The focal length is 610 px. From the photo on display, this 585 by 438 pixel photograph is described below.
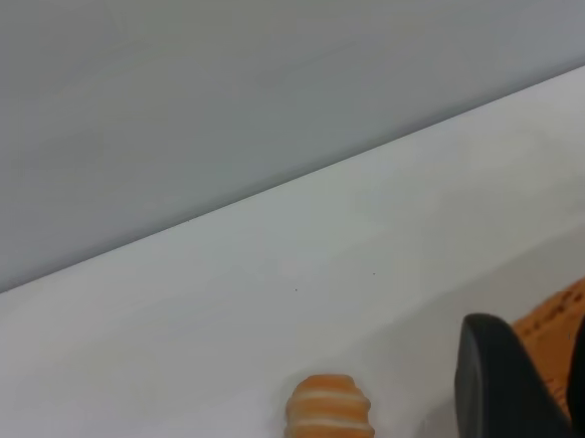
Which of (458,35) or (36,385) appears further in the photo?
(458,35)

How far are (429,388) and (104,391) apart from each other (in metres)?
0.258

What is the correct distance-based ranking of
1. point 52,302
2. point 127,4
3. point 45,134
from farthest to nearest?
point 52,302 → point 45,134 → point 127,4

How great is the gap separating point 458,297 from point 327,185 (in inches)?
6.99

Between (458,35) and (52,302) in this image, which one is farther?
(458,35)

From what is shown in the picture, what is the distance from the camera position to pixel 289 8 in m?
0.507

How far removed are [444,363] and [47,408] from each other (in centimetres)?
31.6

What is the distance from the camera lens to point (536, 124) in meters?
0.670

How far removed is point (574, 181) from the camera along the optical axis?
0.615 metres

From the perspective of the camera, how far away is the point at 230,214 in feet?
2.015

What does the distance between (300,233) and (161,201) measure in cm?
14.0

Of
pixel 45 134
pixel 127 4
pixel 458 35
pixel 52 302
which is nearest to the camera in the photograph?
pixel 127 4

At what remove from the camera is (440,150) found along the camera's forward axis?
0.654m

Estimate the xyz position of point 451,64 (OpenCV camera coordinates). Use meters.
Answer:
(0.166, -0.161, 0.642)

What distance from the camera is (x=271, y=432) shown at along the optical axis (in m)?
0.468

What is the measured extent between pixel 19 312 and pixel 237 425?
22.7cm

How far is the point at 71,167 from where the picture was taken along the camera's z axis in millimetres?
533

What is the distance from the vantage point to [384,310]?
531mm

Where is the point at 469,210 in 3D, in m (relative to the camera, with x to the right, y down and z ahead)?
(0.173, -0.008, 0.598)

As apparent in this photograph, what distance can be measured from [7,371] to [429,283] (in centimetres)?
36.3

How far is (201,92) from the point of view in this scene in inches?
20.94

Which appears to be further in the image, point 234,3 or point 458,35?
point 458,35

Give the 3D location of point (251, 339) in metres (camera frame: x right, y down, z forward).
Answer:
(-0.034, 0.101, 0.519)
